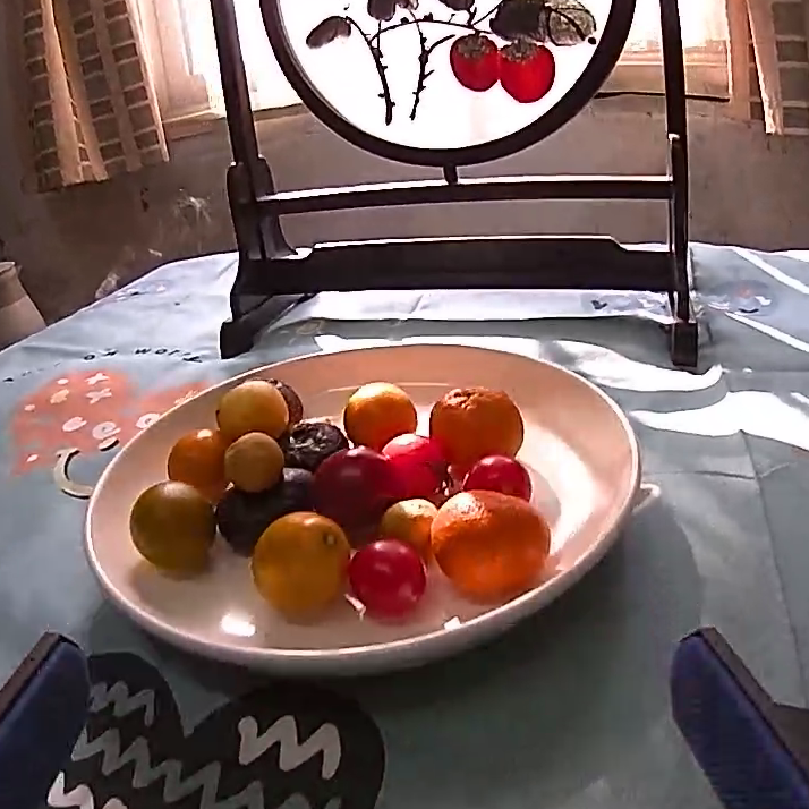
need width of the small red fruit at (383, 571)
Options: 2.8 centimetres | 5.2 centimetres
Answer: 2.8 centimetres
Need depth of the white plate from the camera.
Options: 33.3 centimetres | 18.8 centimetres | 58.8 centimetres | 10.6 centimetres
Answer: 33.3 centimetres
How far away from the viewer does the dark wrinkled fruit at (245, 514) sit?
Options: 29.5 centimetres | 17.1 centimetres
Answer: 29.5 centimetres
